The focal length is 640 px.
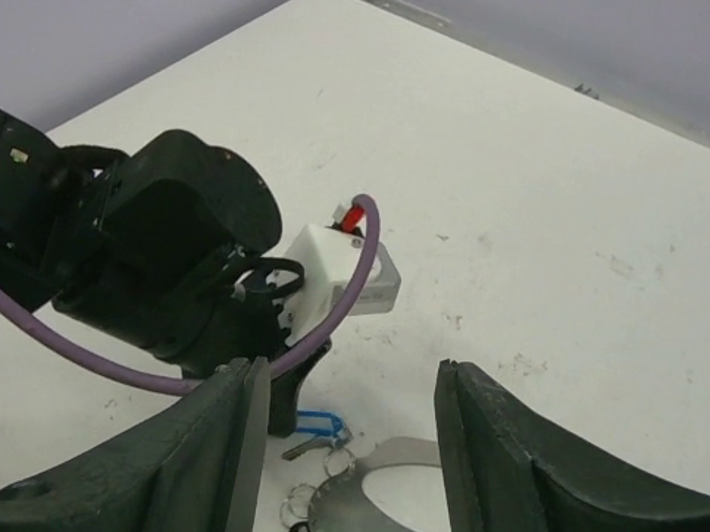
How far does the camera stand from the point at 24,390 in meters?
0.51

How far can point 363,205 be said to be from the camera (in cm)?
36.9

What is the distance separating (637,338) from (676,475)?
11.7cm

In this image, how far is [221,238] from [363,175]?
38.0cm

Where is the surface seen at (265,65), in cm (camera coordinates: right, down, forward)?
(-11.2, -25.1, 81.0)

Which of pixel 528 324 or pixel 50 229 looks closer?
pixel 50 229

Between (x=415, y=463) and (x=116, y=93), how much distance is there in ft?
2.00

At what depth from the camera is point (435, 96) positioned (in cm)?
74.8

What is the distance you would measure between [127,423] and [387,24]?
0.62 metres

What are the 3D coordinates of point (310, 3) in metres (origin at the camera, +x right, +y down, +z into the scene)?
(-0.061, -0.368, 0.908)

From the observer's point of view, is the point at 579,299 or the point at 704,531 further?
the point at 579,299

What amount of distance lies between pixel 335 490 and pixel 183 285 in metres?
0.21

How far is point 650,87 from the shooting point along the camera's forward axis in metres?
0.72

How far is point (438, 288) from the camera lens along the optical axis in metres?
0.56

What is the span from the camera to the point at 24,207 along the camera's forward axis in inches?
11.21

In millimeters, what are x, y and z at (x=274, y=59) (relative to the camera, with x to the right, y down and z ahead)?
(-102, -260, 816)

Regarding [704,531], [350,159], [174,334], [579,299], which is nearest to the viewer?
[704,531]

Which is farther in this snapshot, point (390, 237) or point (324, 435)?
point (390, 237)

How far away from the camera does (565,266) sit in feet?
1.86

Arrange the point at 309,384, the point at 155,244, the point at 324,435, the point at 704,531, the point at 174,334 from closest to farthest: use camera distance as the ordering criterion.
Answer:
the point at 704,531 → the point at 155,244 → the point at 174,334 → the point at 324,435 → the point at 309,384

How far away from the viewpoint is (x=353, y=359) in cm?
51.4

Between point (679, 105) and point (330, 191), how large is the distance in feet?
1.31

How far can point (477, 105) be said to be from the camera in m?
0.73
